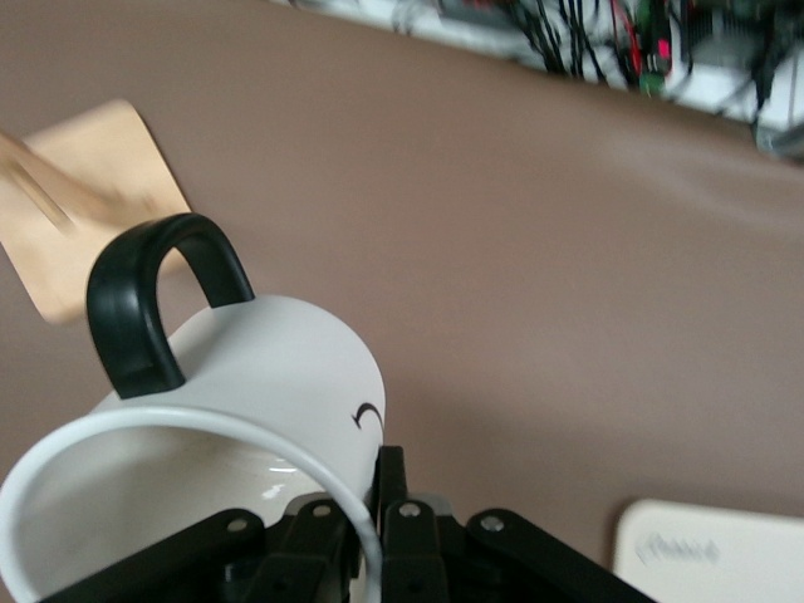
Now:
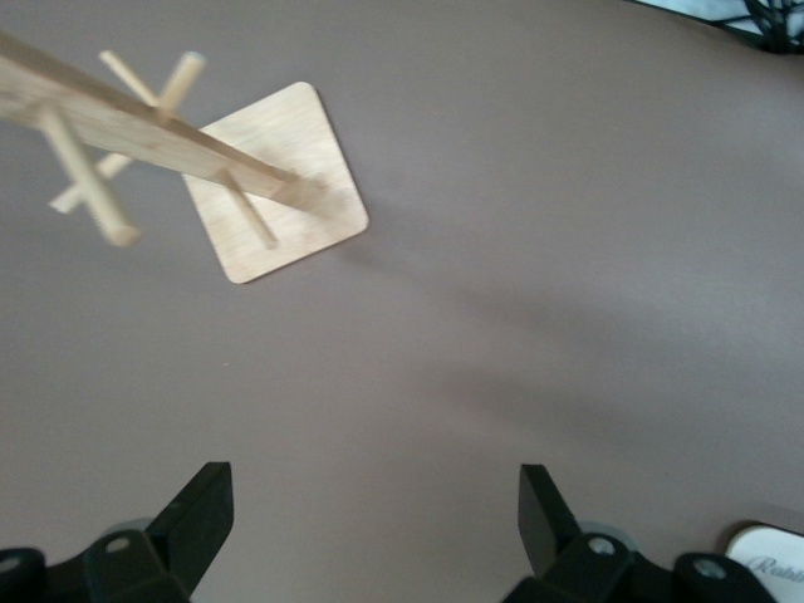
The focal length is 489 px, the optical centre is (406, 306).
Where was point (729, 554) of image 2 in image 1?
[619, 538]
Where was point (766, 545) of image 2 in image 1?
[649, 519]
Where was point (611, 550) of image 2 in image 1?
on the gripper
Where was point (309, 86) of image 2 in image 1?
[128, 103]
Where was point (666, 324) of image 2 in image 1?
[516, 311]
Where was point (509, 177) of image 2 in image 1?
[345, 184]
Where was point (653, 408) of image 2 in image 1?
[520, 397]
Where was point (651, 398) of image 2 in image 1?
[516, 387]
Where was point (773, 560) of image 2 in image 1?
[657, 534]
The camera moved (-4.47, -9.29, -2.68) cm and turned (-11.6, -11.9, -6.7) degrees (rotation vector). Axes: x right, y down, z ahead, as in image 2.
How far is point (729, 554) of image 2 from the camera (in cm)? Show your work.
In image 1: (619, 538)
Lens distortion: small
Corrected for the turn = (619, 538) rotated by (11.6, 11.9, 6.7) degrees = (704, 473)
Disparity in y = 473 - 554 = -81 px
Pixels from centre = 473 - 306 = 167 px
Depth = (focal length * move down - pixels from centre * move ahead) / disparity = (489 * (-9.29) - 167 * (-2.68)) / (-81) = (-4542.81 - (-447.56)) / (-81) = -4095.25 / (-81) = 50.6 cm
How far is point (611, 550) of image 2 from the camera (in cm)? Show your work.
In image 1: it moves with the camera, so can't triangulate
Estimated depth: about 10.1 cm
